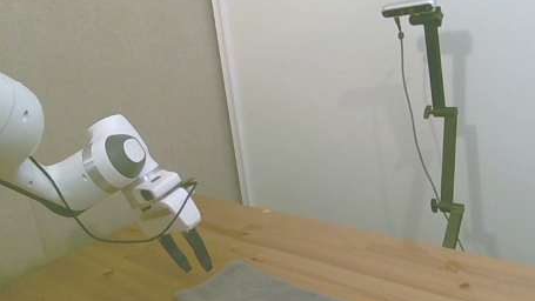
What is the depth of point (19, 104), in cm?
58.2
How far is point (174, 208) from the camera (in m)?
0.838
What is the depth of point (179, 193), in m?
0.855
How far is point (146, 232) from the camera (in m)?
0.982
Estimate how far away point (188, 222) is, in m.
0.844
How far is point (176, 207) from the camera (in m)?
0.840
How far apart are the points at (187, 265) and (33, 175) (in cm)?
37.7
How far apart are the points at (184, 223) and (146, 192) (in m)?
0.090
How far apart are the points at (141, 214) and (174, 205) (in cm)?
15.5
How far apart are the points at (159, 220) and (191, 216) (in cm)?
9.6
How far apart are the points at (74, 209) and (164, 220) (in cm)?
16.6
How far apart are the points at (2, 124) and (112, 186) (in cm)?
24.9
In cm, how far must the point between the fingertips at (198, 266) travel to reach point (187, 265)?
4.1
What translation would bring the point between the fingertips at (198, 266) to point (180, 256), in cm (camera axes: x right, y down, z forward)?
-4.0, -1.3, 2.5
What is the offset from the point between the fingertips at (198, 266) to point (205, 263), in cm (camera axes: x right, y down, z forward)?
2.0, -1.6, -4.3
